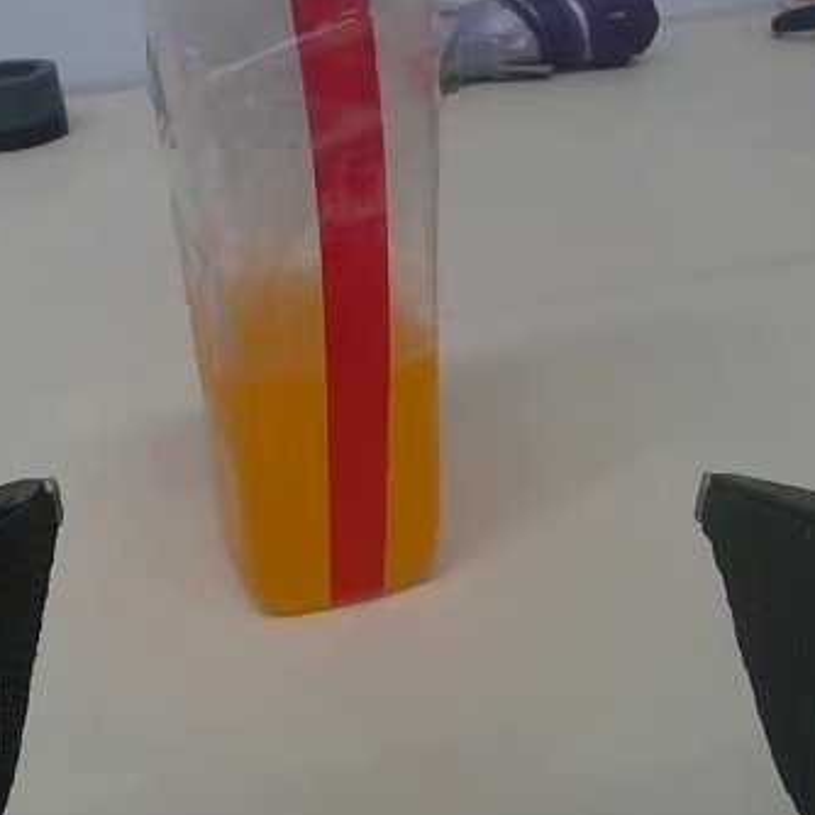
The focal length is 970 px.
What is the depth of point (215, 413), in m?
0.190
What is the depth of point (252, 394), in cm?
18.1
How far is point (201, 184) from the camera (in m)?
0.166
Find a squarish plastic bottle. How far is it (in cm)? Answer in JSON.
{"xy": [303, 228], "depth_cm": 16.7}
